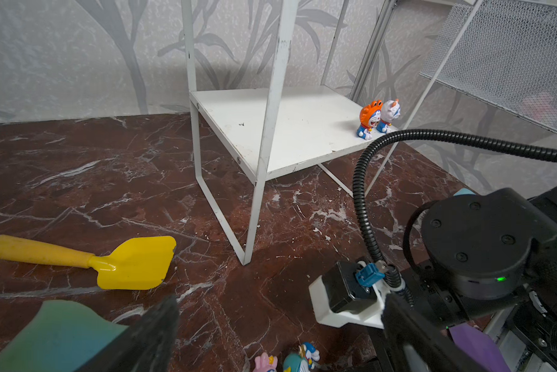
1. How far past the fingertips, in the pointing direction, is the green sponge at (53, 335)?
roughly 0.060 m
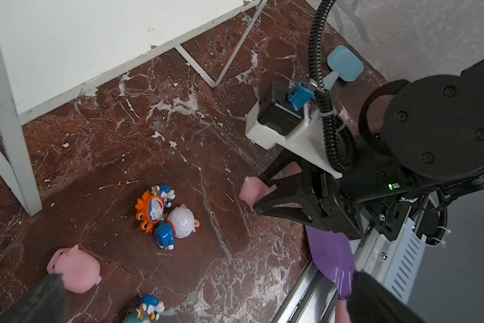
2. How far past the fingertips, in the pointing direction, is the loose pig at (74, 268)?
roughly 0.119 m
